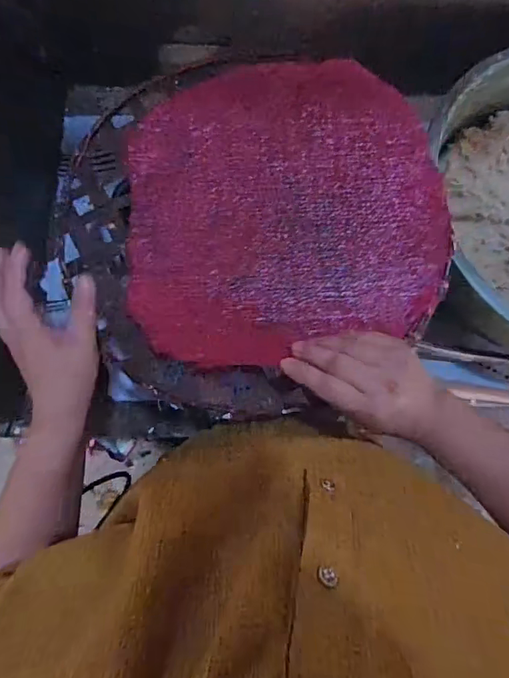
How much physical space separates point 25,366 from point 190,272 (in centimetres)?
16.0

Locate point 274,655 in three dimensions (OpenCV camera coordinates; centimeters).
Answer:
(1.0, 14.5, 22.8)

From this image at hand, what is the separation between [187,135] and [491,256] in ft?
1.402

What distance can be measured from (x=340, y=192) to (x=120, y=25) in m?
0.379

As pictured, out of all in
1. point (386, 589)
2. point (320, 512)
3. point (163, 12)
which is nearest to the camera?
point (386, 589)

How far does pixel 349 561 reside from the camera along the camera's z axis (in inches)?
10.73

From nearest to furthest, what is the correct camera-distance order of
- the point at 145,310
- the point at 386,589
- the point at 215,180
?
1. the point at 386,589
2. the point at 145,310
3. the point at 215,180

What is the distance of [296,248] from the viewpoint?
1.476ft

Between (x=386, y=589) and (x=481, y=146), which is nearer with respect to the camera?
(x=386, y=589)

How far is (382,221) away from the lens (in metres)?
0.450

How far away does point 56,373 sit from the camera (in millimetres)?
361

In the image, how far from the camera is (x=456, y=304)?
2.014ft

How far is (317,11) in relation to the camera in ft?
2.064

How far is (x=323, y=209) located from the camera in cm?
45.9

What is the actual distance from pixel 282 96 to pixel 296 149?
6.5 cm

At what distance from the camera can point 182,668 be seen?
0.220 m

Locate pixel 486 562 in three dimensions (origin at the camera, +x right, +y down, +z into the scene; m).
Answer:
(0.135, 0.127, 0.276)

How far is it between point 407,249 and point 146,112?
306 mm

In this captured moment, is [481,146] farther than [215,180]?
Yes

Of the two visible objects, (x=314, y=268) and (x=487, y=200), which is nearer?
(x=314, y=268)

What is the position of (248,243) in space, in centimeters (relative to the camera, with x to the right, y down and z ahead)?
(-0.5, -9.8, 45.1)

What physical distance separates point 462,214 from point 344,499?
45.4 centimetres

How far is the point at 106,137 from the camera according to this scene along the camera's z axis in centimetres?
46.6
